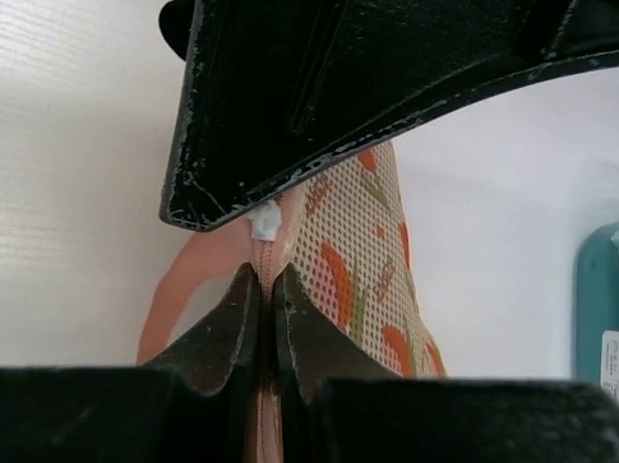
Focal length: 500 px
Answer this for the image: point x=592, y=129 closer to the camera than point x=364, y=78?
No

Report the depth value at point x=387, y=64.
Roughly 94 mm

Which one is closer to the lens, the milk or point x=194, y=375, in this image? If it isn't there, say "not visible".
not visible

